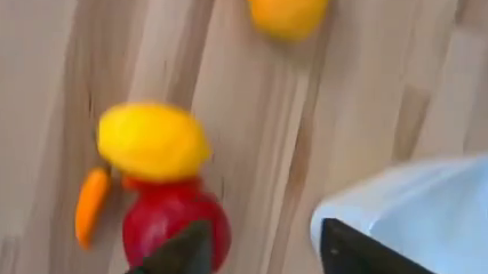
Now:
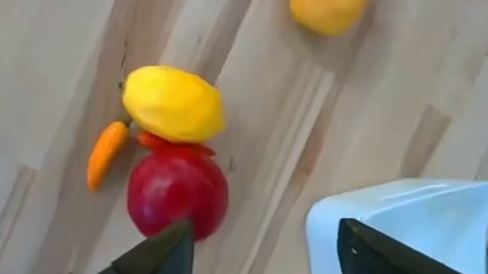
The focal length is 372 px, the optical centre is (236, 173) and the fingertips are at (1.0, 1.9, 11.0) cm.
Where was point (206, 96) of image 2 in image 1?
[185, 127]
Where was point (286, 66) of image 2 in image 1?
[259, 78]
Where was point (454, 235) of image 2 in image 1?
[459, 216]
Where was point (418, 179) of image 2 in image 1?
[411, 165]
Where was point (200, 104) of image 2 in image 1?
[181, 137]
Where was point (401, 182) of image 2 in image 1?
[396, 171]
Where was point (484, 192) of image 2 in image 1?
[479, 169]
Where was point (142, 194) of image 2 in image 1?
[139, 243]
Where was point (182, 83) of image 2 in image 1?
[158, 120]
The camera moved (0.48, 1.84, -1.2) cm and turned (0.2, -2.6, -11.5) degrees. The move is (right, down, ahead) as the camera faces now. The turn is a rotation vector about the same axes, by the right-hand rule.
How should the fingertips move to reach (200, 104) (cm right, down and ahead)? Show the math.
Same point in image 1: (181, 137)
Lens distortion: small
Corrected for the turn = (181, 137) rotated by (-0.2, 2.6, 11.5) degrees = (206, 130)
Parallax in y = 130 - 104 = 26 px
Pixels from centre = 130 - 173 = -43 px
Depth = (focal length × move down - pixels from centre × move ahead) / parallax = (372 × 1.84 - (-43) × (-1.2)) / 26 = (684.48 - 51.6) / 26 = 632.88 / 26 = 24.3 cm
Right of the camera = (x - centre x) × depth / focal length = (200 - 236) × 24.3 / 372 = -2.4 cm
Down from the camera = (y - centre y) × depth / focal length = (104 - 173) × 24.3 / 372 = -4.5 cm
Offset = (right, down, depth) - fingertips = (-2.4, -4.5, 24.3) - (1.0, 1.9, 11.0) = (-3.4, -6.4, 13.3) cm
Between the fingers? no
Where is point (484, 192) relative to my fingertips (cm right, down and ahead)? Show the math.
Same point in image 1: (479, 169)
Lens distortion: small
Corrected for the turn = (479, 169) rotated by (-0.2, 2.6, 11.5) degrees = (499, 222)
Parallax in y = 222 - 192 = 30 px
Pixels from centre = 222 - 173 = 49 px
Depth = (focal length × move down - pixels from centre × move ahead) / parallax = (372 × 1.84 - 49 × (-1.2)) / 30 = (684.48 - (-58.8)) / 30 = 743.28 / 30 = 24.8 cm
Right of the camera ≈ 16.7 cm
Down from the camera ≈ 1.3 cm
Offset = (right, down, depth) - fingertips = (16.7, 1.3, 24.8) - (1.0, 1.9, 11.0) = (15.7, -0.6, 13.8) cm
Between the fingers? no
